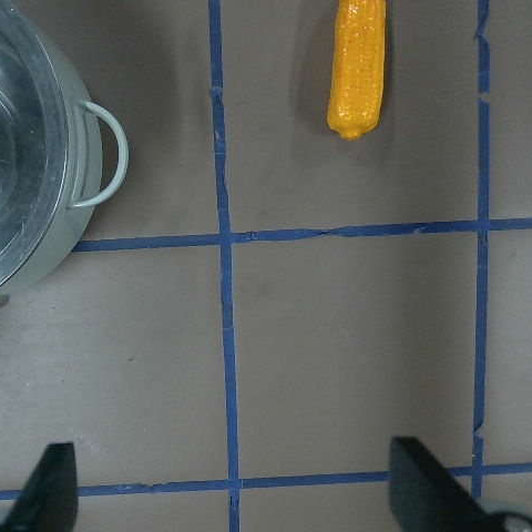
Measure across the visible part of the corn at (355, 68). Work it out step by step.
Physical size ~ 4.1 cm
Edges: (333, 67), (384, 71)
Apparent size = sqrt((384 - 333)**2 + (71 - 67)**2) = 51 px
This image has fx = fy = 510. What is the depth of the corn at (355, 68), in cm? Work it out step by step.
Distance = focal length * physical size / apparent size = 510 * 4.1 / 51 = 41.0 cm
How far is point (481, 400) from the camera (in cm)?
48.4
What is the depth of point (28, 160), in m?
0.406
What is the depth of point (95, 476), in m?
0.491
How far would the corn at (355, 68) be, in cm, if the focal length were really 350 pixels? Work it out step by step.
Distance = focal length * physical size / apparent size = 350 * 4.1 / 51 = 28.1 cm
